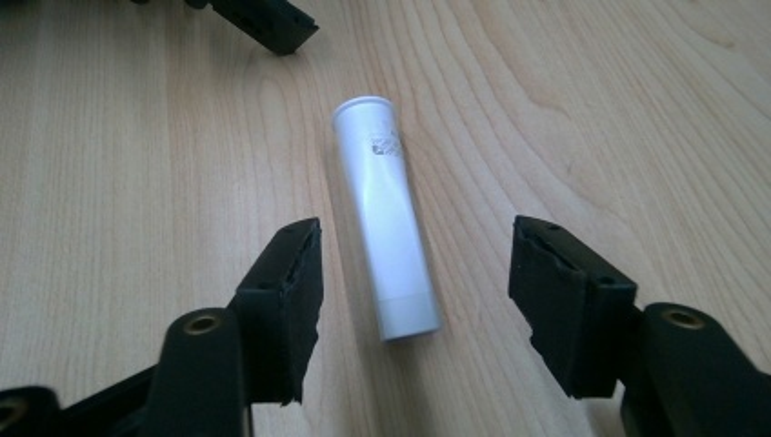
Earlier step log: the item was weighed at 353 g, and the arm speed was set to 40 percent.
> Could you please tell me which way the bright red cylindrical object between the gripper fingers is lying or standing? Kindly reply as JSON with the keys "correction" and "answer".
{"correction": "The cylindrical object is white, not bright red.", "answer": "It is lying on its side."}
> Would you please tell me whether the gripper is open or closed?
The gripper is open.
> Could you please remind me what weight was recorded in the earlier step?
353 g
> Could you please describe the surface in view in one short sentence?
It is a light surface with a visible wood grain.
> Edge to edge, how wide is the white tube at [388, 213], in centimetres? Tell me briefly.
Roughly 1.9 centimeters.
